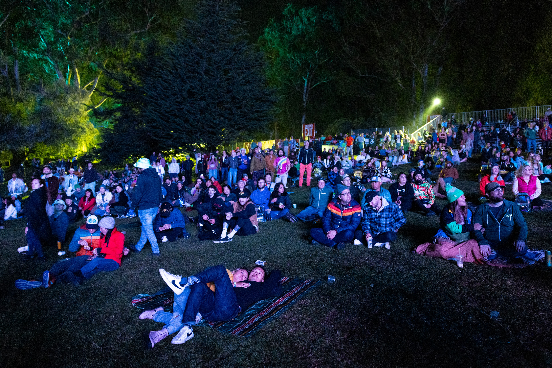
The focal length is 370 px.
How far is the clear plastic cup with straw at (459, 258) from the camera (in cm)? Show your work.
Edges: (459, 250), (462, 267)
Physical size ≈ 28.3 cm
Apparent size = √((462 − 459)² + (267 − 250)²) = 17 px
Depth = focal length × physical size ÷ apparent size = 370 × 28.3 ÷ 17 = 615.9 cm
